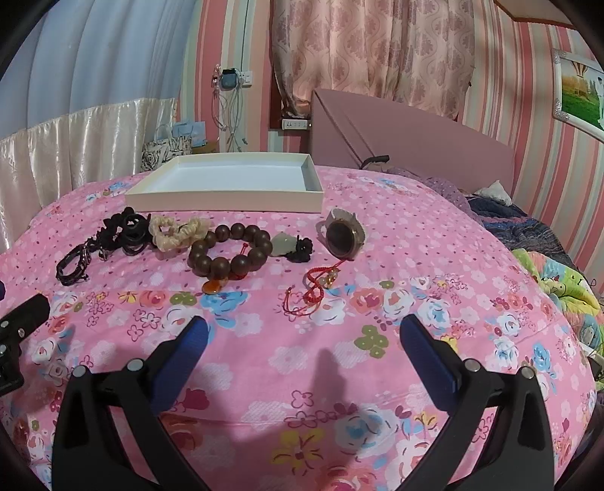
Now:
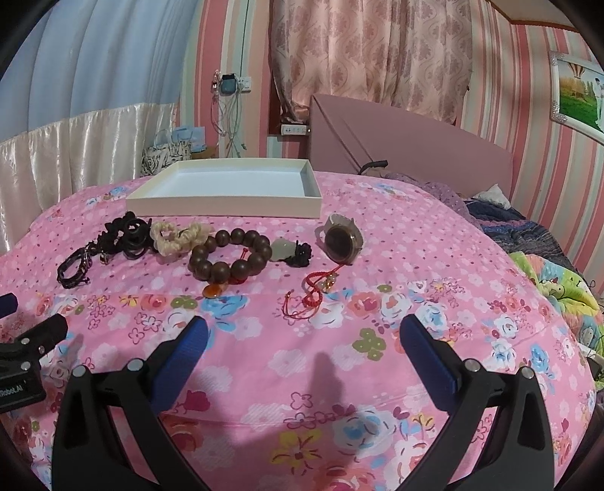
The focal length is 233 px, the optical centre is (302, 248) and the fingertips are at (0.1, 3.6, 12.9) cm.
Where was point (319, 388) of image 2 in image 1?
[321, 386]
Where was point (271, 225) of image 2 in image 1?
[272, 220]
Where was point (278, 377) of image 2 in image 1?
[279, 375]
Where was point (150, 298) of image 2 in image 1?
[149, 294]
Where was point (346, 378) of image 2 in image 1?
[348, 376]
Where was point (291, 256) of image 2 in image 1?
[291, 251]
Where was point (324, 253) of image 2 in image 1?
[325, 248]
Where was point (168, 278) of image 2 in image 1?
[167, 274]
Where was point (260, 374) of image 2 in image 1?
[260, 371]
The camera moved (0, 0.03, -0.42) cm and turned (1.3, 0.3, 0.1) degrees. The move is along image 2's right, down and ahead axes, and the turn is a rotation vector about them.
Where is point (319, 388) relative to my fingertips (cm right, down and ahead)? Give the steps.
Match in image 1: (321, 386)
Lens distortion: too large to triangulate
Estimated depth ~ 14.3 cm
Right of the camera ~ 1.2 cm
Down from the camera ~ 9.9 cm
Offset = (right, down, depth) - fingertips = (1.2, 9.9, 14.3) - (0.1, 3.6, 12.9) = (1.1, 6.3, 1.4) cm
Would the fingertips close on that exact spot? no
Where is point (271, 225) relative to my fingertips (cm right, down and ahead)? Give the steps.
Match in image 1: (272, 220)
Lens distortion: small
Corrected for the turn = (272, 220) rotated by (-1.3, -0.3, -0.1) degrees = (271, 225)
Parallax in x = 271 - 271 = 0 px, too small to triangulate
Estimated depth ~ 33.9 cm
Right of the camera = (x - centre x) * depth / focal length = (271 - 302) * 33.9 / 233 = -4.5 cm
Down from the camera = (y - centre y) * depth / focal length = (225 - 248) * 33.9 / 233 = -3.3 cm
Offset = (right, down, depth) - fingertips = (-4.5, -3.3, 33.9) - (0.1, 3.6, 12.9) = (-4.6, -6.9, 21.0) cm
Would the fingertips close on that exact spot? no
